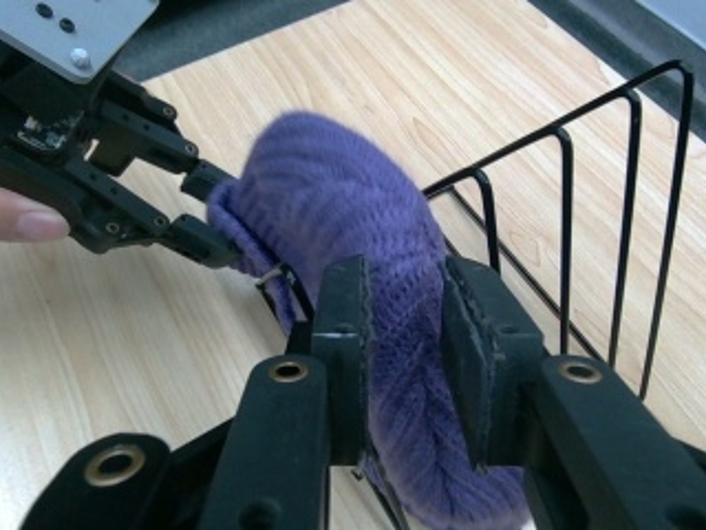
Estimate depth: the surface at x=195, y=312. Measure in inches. From the viewpoint of this photo, the surface at x=195, y=312 is 12.4 inches away.
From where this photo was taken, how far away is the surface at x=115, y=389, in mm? The depth of the surface at x=115, y=389 is 291 millimeters.
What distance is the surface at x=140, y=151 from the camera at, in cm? The surface at x=140, y=151 is at a depth of 24.4 centimeters.
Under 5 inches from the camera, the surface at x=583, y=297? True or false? false
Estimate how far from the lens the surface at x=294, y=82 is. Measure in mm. Seen from the camera, the surface at x=294, y=82 lies at a depth of 413 millimeters.
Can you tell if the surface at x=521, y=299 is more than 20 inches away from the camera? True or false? false
